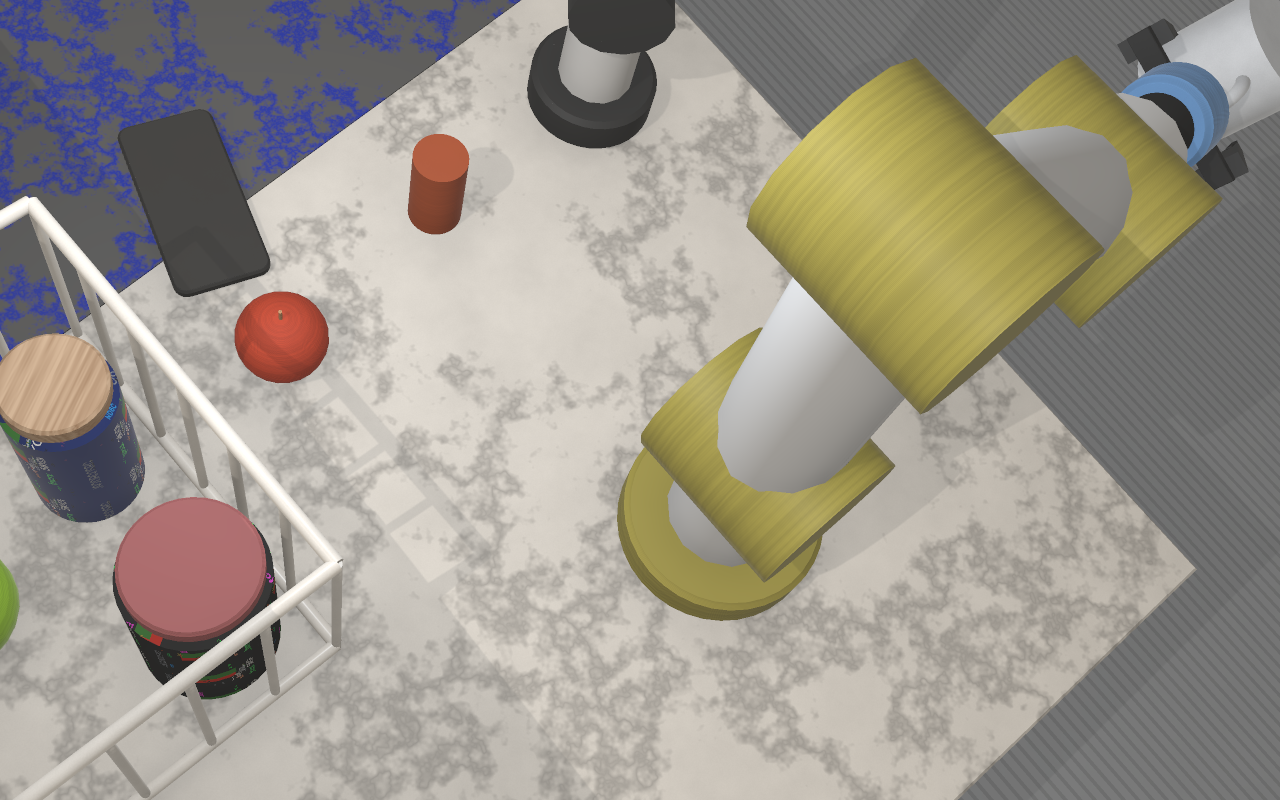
**Question:** what is distance of the phone at pixel (193, 202) to the camera
No need to be exact.
**Answer:** Roughly 106 cm

**Question:** Measure the cylinder at pixel (437, 183) to the point at (647, 495), straight line. No need to be exact.
**Answer:** Roughly 26 cm

**Question:** Distance of the point at (416, 210) from the lens? No need to be exact.
**Answer:** Roughly 107 cm

**Question:** Compare the depth of the cylinder at pixel (437, 183) and the jar at pixel (70, 427); which is closer to the camera?
**Answer:** The jar

